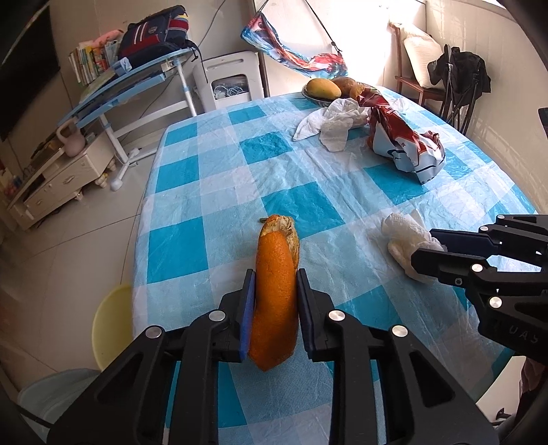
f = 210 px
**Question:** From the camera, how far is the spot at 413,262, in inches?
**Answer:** 4.5 in

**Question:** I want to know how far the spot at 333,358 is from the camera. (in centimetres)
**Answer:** 6.7 cm

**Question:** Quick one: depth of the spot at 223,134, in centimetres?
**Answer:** 27.9 cm

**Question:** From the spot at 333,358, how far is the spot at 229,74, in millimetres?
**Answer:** 1223 mm

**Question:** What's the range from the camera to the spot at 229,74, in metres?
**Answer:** 0.916 m

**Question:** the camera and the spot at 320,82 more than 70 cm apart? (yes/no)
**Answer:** no

